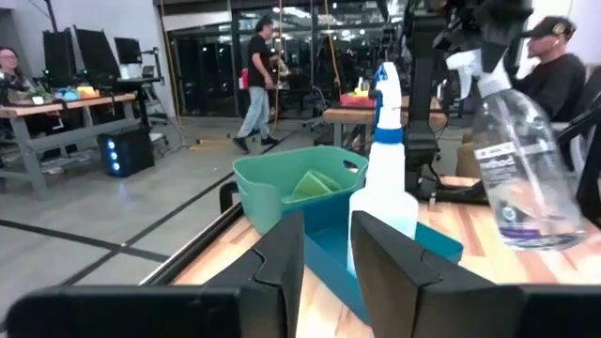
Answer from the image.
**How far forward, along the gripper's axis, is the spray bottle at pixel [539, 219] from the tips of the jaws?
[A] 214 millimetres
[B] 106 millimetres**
A

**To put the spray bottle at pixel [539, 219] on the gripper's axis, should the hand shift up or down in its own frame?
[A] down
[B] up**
A

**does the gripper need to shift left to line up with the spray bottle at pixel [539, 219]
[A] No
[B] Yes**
A

